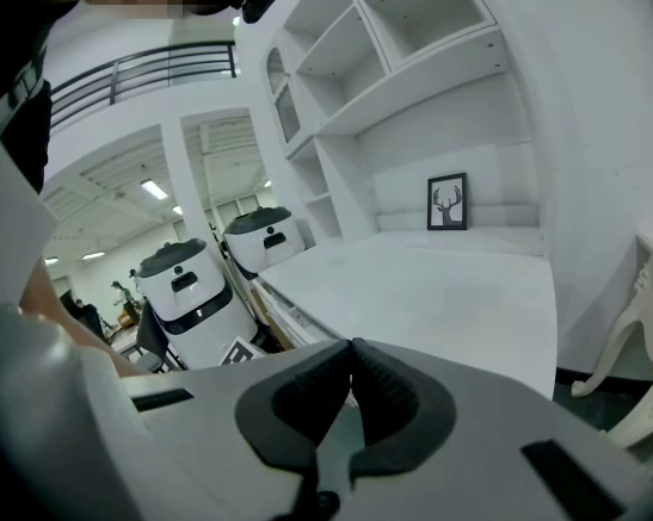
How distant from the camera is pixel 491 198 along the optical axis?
0.44 m

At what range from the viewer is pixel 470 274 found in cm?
32.2

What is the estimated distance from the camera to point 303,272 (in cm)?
69.8

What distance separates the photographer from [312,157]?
3.132 ft

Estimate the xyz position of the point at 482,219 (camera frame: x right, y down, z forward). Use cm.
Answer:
(54.0, -13.9, 47.9)

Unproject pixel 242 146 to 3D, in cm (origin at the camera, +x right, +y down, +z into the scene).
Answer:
(-154.8, -200.8, 278.7)

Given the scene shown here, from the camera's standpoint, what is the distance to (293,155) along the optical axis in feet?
2.81

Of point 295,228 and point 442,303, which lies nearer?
point 442,303

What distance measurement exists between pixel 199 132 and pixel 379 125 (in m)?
2.69

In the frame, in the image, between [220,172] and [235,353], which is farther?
[220,172]

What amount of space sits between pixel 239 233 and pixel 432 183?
1215 millimetres

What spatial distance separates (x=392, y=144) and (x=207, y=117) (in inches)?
87.53

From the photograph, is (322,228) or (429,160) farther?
(322,228)

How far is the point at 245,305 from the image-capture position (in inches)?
55.34

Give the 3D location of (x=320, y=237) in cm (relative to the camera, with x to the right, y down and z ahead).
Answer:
(-3.7, -13.4, 107.0)

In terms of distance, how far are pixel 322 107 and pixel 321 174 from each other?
39.2cm

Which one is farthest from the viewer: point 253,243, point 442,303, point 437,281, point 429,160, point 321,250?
point 253,243

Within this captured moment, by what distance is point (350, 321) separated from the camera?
13.58 inches

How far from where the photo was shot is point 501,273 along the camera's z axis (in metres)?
0.28

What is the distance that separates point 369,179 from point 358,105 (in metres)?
0.40

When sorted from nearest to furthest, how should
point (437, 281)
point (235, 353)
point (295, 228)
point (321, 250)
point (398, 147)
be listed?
point (235, 353), point (437, 281), point (398, 147), point (321, 250), point (295, 228)

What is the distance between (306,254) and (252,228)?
544mm

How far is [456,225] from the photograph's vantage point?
0.53m
